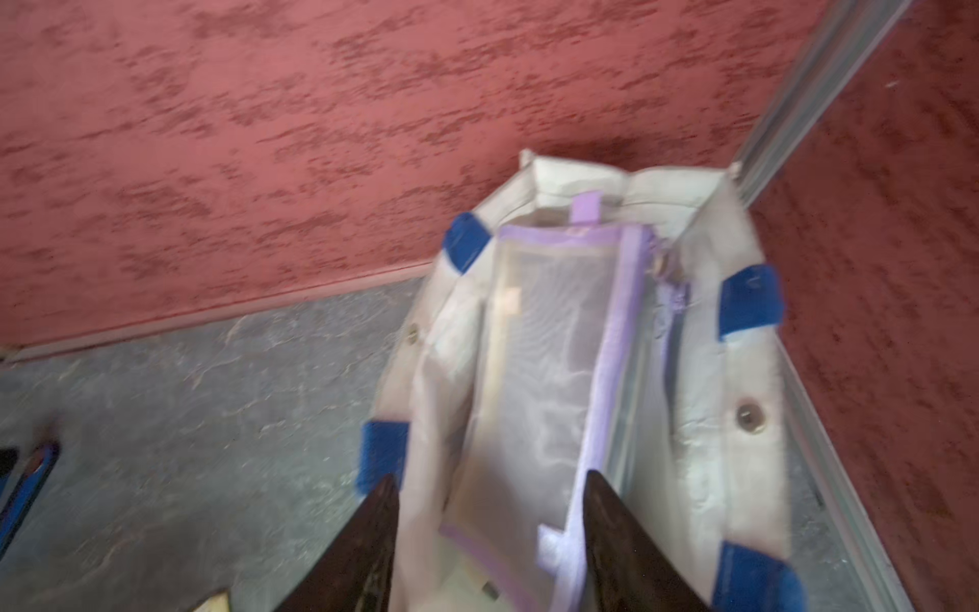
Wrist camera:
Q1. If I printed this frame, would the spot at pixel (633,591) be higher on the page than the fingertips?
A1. No.

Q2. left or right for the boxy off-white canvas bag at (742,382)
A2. Right.

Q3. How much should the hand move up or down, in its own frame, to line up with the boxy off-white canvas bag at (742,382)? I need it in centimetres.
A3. 3.8 centimeters down.

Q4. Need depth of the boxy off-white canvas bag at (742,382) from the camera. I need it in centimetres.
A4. 19.5 centimeters.

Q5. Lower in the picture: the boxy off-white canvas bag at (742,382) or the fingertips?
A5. The fingertips.

